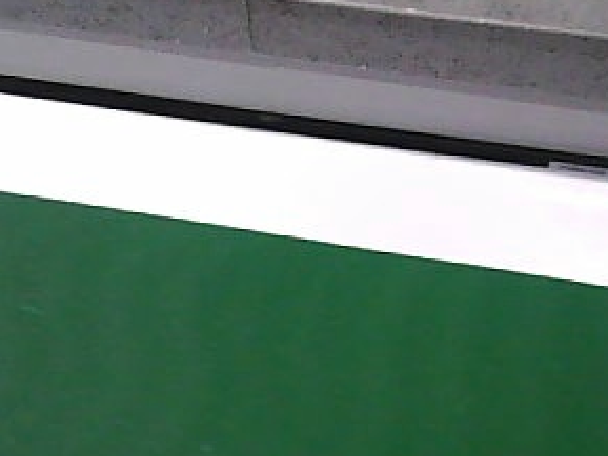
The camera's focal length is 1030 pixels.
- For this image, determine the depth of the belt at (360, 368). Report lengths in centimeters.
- Approximately 39.4cm.
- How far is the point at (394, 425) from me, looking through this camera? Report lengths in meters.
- Approximately 0.371m.
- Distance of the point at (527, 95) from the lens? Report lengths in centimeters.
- Approximately 60.1cm.
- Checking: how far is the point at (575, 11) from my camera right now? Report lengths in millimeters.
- Approximately 570mm.
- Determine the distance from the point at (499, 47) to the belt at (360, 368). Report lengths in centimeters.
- Approximately 24.9cm.
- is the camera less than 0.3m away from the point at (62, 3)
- Nope.
